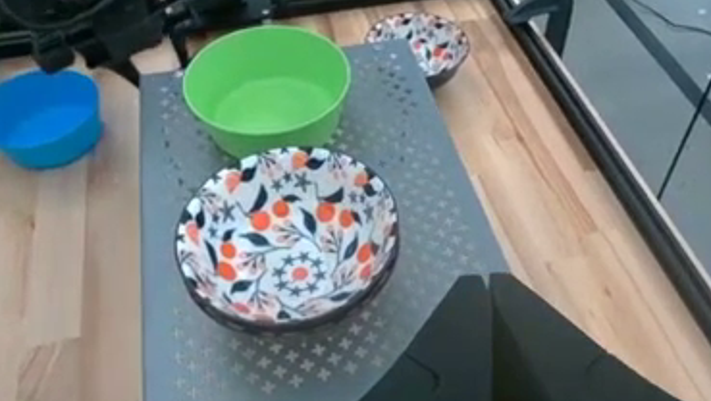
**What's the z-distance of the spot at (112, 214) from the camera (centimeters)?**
Maybe 64.4 cm.

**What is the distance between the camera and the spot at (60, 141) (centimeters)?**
Looks like 66.0 cm.

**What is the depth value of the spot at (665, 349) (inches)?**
I'd say 20.5 in.

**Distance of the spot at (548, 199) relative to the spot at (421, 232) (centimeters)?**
Close to 26.0 cm.

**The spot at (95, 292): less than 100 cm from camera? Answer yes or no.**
yes

